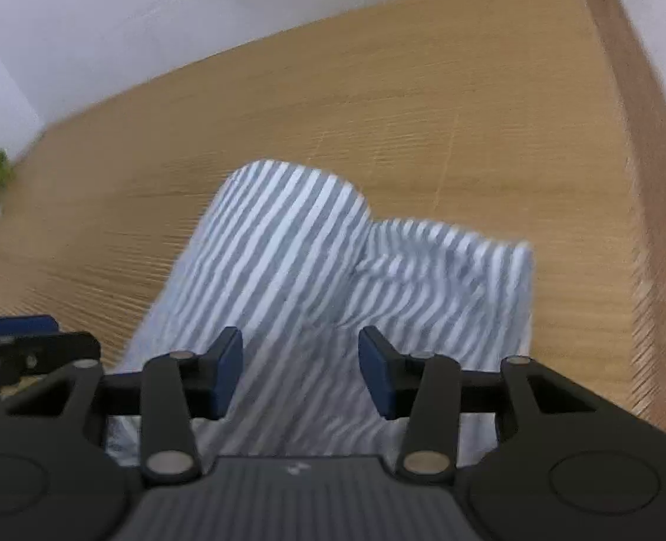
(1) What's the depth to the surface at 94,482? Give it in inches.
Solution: 2.0 inches
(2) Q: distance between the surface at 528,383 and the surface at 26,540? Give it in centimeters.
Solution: 9.5 centimeters
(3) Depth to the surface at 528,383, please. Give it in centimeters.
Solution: 8.6 centimeters
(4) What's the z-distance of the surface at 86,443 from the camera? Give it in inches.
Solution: 2.3 inches
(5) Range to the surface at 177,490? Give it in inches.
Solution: 2.1 inches
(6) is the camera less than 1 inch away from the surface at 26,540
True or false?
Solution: False
